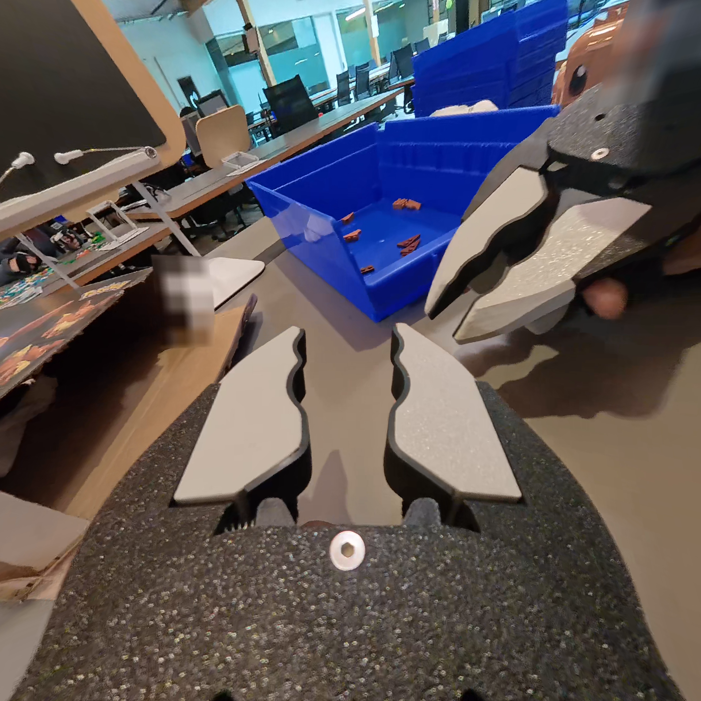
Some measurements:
Query: Depth difference? the spot at (536,183) vs. the spot at (417,669). (Unit: metres) Leave out the unit.
Result: 0.115
Query: Does the camera see the spot at (103,389) at a greater distance than the spot at (566,485)?
Result: yes
Query: How far is the spot at (359,476) from where the picture was taken? (Unit: metres) Leave out the unit.
Result: 0.172
Query: What's the camera's distance to the spot at (621,210)? (Unit: metres) Leave out the unit.
Result: 0.126
Query: From the camera, how far is the spot at (33,476)? (Unit: metres) Leave out the unit.
Result: 0.244
Query: Compute the norm of the vector from the spot at (621,210) to the spot at (33,476). (Unit: metres) Leave out the unit.
Result: 0.431
